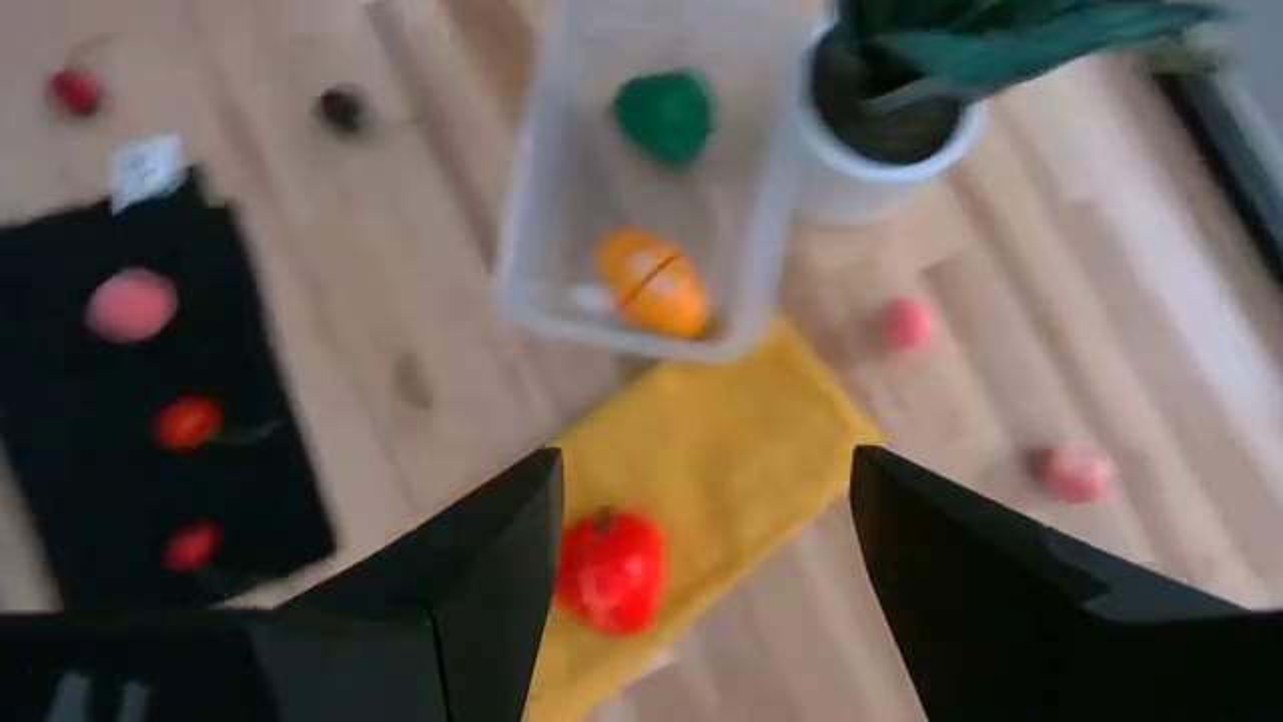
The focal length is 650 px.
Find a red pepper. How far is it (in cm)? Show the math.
Pixel: (610, 568)
Opposite edges: (612, 512), (612, 634)
Apparent size = 634 − 512 = 122 px
Real size ≈ 5.7 cm
Distance from the camera = focal length × real size / apparent size = 650 × 5.7 / 122 = 30.4 cm
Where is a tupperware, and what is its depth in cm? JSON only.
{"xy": [642, 181], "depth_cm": 37.7}
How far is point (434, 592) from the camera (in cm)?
6.1
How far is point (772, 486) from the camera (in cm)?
35.5
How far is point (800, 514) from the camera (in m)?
0.354
